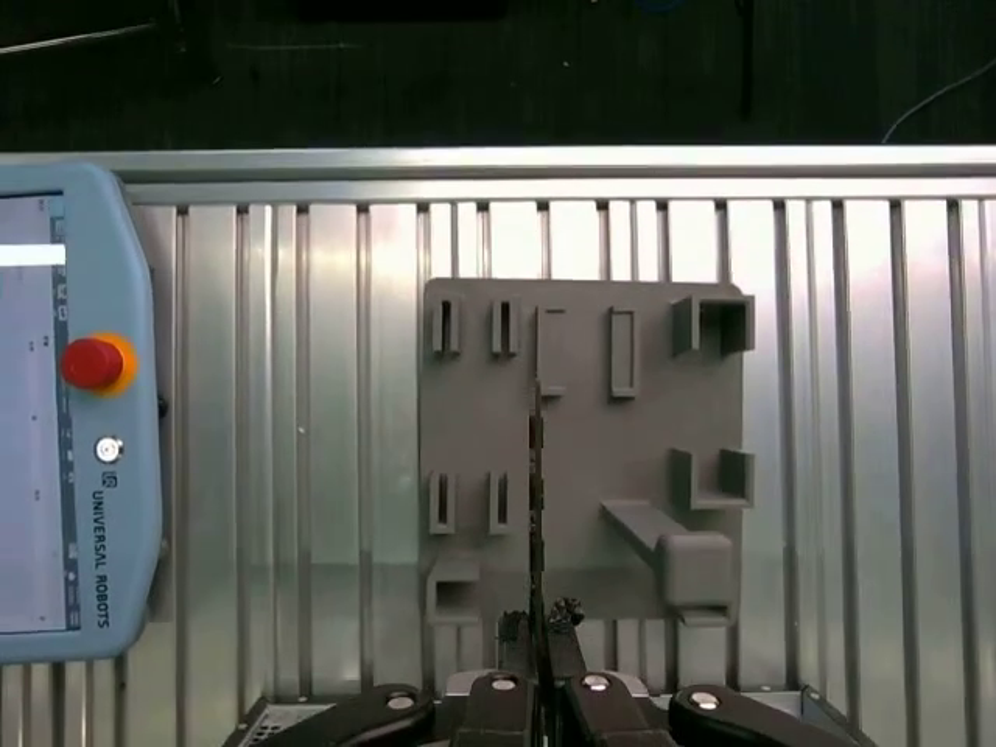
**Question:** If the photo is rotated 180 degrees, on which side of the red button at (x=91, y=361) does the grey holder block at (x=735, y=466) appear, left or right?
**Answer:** left

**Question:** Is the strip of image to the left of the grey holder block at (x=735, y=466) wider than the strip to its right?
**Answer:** yes

